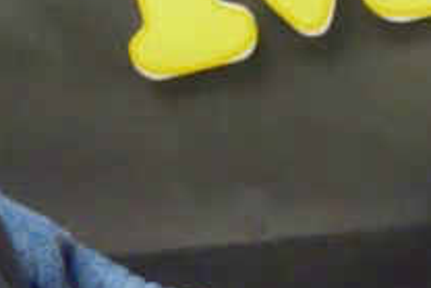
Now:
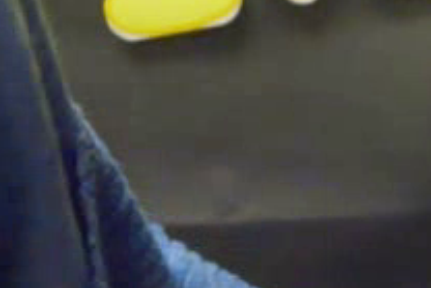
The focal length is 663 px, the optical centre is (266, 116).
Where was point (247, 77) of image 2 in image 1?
[268, 106]
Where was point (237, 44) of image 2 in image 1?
[256, 76]
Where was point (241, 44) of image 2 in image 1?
[260, 76]
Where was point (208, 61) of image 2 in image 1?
[231, 93]
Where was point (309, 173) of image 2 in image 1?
[335, 190]
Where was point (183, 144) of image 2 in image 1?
[215, 170]
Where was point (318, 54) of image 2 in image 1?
[332, 81]
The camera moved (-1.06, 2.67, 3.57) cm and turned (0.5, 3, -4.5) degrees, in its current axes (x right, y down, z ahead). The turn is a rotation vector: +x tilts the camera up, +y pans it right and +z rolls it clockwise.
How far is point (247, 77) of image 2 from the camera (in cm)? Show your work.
Match in image 1: (268, 106)
Lens distortion: too large to triangulate
Depth ≈ 47.3 cm
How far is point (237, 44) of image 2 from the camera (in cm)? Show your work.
Match in image 1: (256, 76)
Lens distortion: too large to triangulate
Depth ≈ 46.7 cm
